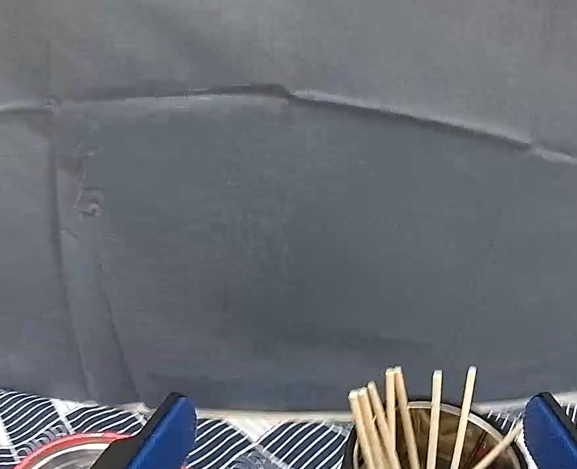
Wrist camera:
the spot at pixel <193, 263> depth (from camera) ... 33.8 centimetres
front-most of the spot at pixel <142, 132>, the spot at pixel <196, 290> ... the spot at pixel <142, 132>
depth of the spot at pixel <119, 390> ... 38.7 centimetres
camera range to the spot at pixel <402, 92> ... 29.1 centimetres
